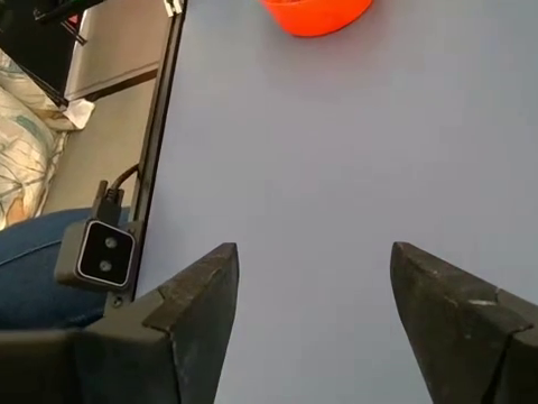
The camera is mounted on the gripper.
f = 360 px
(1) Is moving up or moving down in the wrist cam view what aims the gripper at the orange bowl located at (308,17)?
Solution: In the camera picture, the jaws need to travel toward the orange bowl by going up.
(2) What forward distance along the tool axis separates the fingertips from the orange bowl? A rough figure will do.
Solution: To be level with the orange bowl, the gripper must still advance 9 in.
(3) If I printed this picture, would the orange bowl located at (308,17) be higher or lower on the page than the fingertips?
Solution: The orange bowl located at (308,17) is higher in the picture.
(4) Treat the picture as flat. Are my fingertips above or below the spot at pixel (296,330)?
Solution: The fingertips appear above the spot at pixel (296,330) in the picture.
